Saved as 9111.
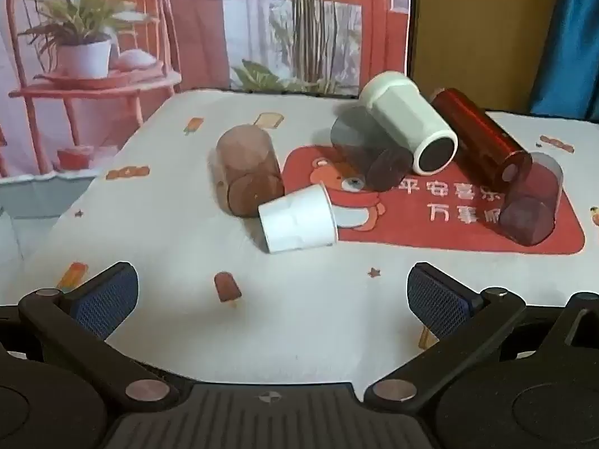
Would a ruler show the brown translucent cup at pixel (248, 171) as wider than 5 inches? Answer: Nope.
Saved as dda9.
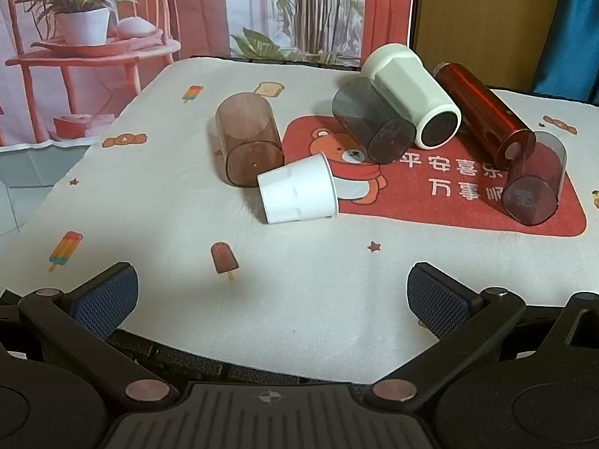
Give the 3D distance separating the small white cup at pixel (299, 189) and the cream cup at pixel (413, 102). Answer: 7.6 inches.
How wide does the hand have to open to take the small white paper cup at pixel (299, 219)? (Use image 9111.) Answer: 2.6 inches.
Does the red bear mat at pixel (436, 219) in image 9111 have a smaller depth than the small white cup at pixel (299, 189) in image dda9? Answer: Nope.
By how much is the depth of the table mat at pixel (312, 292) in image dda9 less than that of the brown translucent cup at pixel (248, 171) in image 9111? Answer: 3.3 inches.
